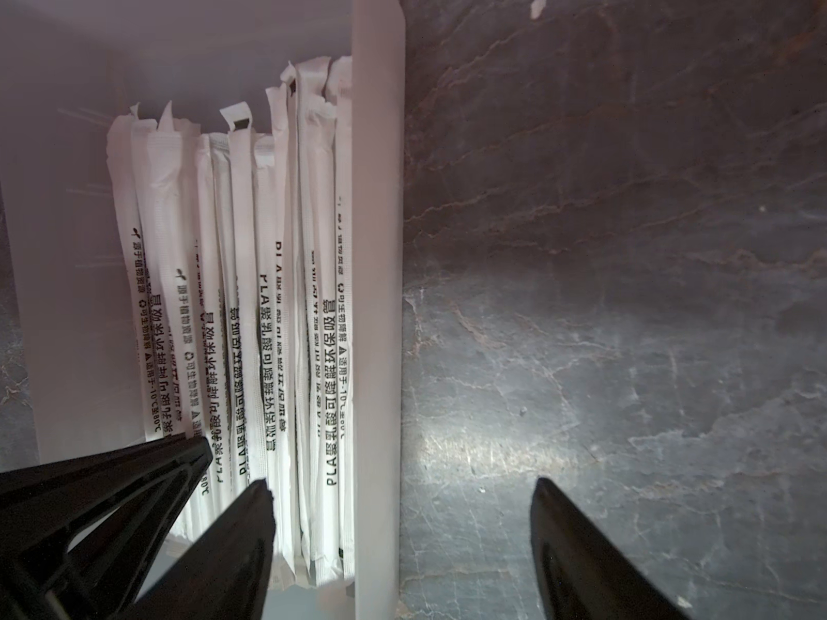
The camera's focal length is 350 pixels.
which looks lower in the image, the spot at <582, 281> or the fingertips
The fingertips

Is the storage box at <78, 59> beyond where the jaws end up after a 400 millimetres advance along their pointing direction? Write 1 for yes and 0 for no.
0

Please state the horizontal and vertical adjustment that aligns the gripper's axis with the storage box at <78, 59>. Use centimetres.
Left by 16.7 centimetres, up by 11.4 centimetres

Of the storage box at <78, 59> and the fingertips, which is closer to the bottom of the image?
The fingertips

